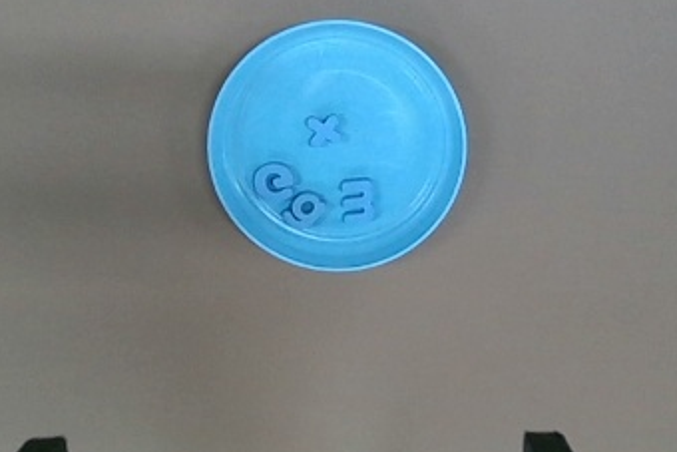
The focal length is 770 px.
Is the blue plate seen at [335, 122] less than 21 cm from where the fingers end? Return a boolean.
false
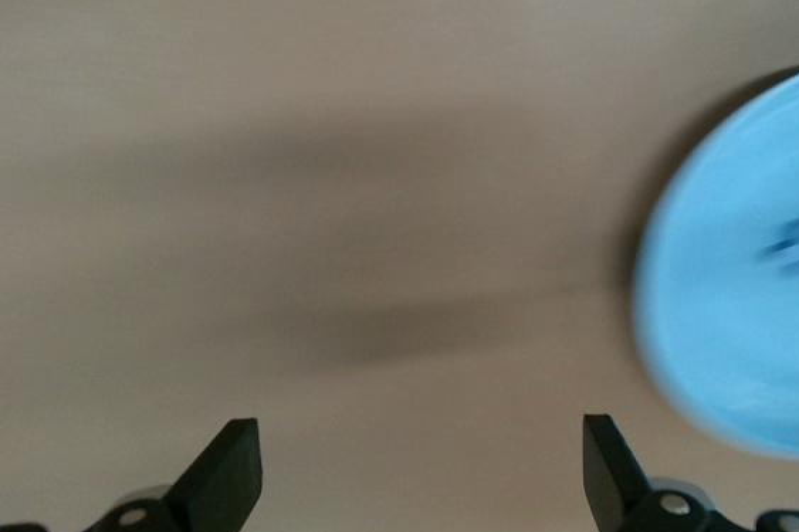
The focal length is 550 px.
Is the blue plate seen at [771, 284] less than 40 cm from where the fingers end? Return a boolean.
true
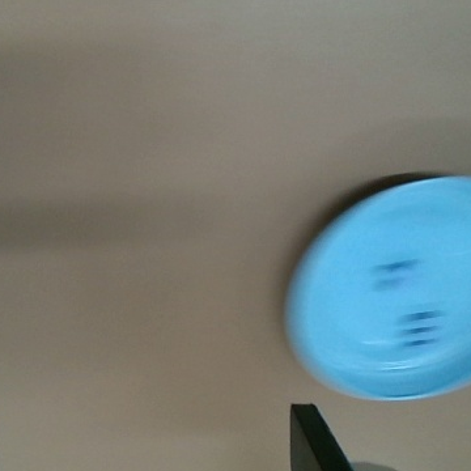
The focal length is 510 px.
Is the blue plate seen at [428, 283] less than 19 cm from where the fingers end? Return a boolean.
false
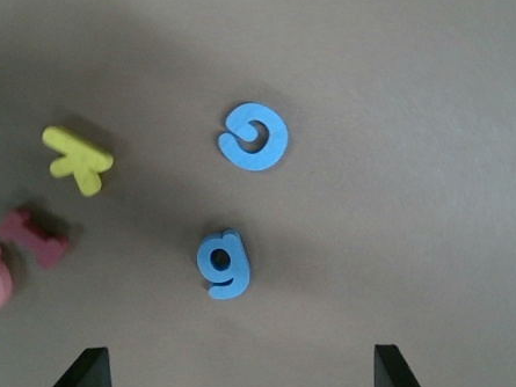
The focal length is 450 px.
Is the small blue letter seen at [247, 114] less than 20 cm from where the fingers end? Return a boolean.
true
